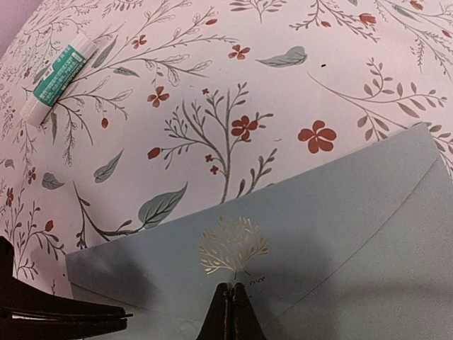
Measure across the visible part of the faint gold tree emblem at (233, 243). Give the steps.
Actual span ≈ 2.3 cm
Opposite edges: (233, 271), (234, 219)
Span in pixels = √((234 - 233)² + (271 - 219)²) = 52 px
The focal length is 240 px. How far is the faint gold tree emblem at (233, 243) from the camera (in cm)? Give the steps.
Depth = focal length · actual span / span in pixels = 240 · 2.3 / 52 = 10.6 cm
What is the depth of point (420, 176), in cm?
8.6
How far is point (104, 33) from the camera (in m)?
0.178
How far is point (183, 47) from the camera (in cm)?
14.3
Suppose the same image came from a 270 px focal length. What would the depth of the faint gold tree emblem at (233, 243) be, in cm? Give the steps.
Depth = focal length · actual span / span in pixels = 270 · 2.3 / 52 = 11.9 cm
